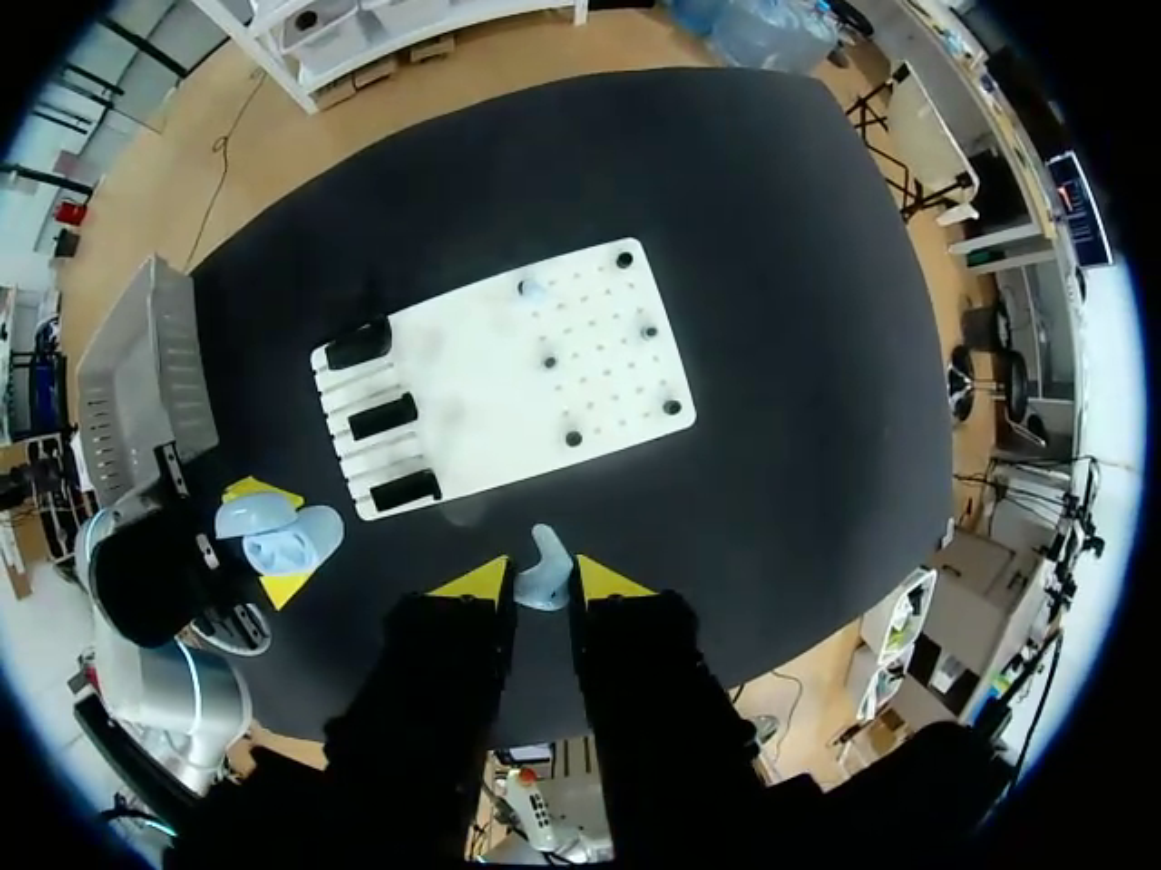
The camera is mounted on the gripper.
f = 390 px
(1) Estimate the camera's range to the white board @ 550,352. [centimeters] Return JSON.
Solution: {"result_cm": 29}
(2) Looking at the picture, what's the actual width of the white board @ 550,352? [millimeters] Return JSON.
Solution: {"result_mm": 158}
